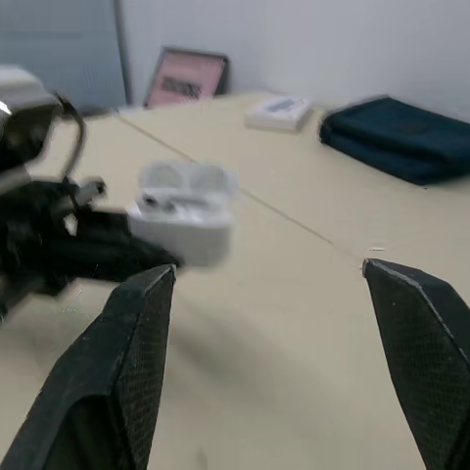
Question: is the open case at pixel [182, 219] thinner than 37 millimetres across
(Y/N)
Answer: N

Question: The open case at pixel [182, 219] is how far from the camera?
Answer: 187 millimetres

